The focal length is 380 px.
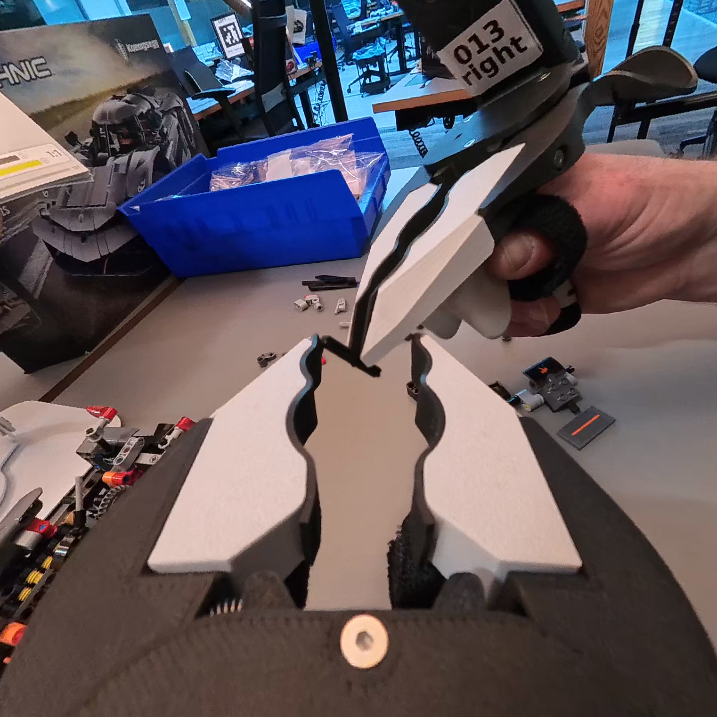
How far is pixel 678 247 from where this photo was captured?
181mm

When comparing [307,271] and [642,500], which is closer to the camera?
[642,500]

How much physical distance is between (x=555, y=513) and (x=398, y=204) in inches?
6.55

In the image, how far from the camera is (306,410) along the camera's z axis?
10.3 cm

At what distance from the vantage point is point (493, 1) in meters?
0.161

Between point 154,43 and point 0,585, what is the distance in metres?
0.642

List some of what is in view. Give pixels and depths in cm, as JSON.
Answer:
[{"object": "table", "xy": [649, 489], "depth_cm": 19.5}, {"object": "thin black axle", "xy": [348, 358], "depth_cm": 13.9}]

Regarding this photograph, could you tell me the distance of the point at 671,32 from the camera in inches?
49.58

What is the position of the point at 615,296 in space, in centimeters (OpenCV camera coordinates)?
(14.1, -3.3, 20.6)

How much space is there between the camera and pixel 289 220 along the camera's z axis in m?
0.439

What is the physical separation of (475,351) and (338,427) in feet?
0.410

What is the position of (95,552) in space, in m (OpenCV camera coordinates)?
(-0.044, 0.033, 0.063)

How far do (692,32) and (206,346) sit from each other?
5019mm

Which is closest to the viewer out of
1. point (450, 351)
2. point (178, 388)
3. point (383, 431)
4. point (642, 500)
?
point (642, 500)

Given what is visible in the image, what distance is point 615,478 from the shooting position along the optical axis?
0.203 meters

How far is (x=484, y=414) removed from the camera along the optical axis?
93 mm

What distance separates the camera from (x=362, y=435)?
264 mm

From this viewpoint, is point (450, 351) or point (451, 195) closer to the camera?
point (451, 195)
